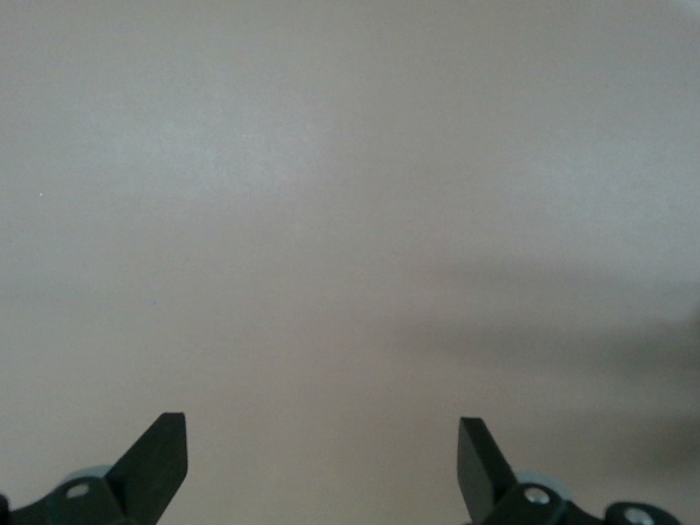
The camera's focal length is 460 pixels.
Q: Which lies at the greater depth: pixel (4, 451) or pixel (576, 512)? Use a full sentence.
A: Of pixel (4, 451) and pixel (576, 512), the one sitting further away is pixel (4, 451).
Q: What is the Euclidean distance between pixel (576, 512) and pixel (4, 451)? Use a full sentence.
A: The distance of pixel (576, 512) from pixel (4, 451) is about 807 millimeters.
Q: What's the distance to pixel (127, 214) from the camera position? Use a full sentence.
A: In camera coordinates, pixel (127, 214) has a depth of 614 millimeters.
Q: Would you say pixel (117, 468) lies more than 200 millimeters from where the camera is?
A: No.
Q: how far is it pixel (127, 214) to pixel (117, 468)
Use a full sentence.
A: The vector from pixel (127, 214) to pixel (117, 468) has a length of 564 millimeters.
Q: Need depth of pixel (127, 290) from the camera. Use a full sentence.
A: Along the camera's viewing axis, pixel (127, 290) is 626 millimeters out.
